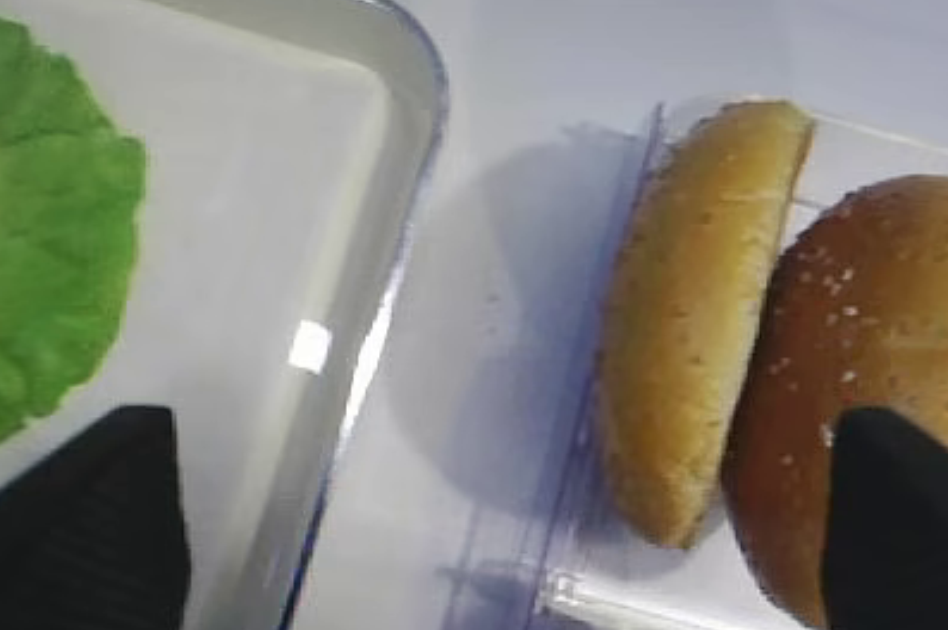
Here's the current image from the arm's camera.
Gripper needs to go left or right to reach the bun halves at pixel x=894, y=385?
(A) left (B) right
(B) right
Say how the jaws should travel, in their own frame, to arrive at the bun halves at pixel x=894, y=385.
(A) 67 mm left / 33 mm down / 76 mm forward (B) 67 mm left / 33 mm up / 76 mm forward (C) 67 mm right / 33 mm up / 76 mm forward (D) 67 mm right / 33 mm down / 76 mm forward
(D) 67 mm right / 33 mm down / 76 mm forward
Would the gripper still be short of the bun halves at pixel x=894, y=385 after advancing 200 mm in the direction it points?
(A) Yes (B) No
(B) No
